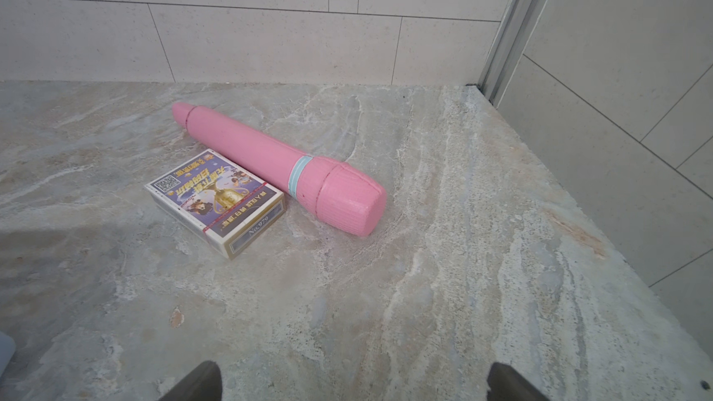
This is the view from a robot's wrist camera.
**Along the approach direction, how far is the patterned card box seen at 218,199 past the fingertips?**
13 cm

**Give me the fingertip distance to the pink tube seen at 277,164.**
16 cm

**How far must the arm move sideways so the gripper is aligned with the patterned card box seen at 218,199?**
left: 10 cm

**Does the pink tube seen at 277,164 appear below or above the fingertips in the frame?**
above

